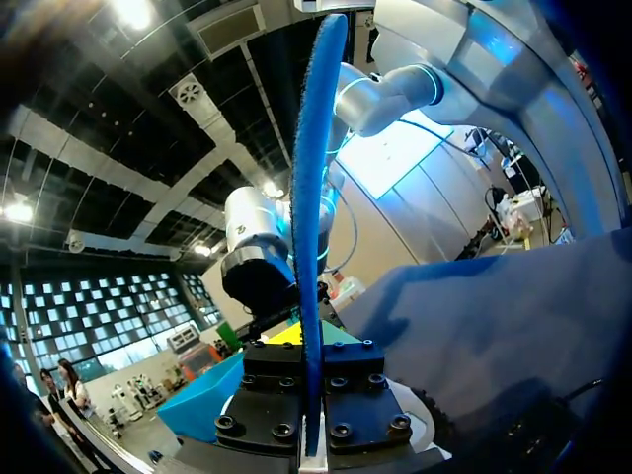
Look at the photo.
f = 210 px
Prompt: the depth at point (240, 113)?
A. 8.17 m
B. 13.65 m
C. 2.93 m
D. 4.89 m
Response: D

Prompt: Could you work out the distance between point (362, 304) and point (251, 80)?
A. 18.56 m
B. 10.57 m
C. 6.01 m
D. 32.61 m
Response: C

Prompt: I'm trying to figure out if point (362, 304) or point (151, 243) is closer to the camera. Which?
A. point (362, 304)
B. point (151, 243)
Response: A

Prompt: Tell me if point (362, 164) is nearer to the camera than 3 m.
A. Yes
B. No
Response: A

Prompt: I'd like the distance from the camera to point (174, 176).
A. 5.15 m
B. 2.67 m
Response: A

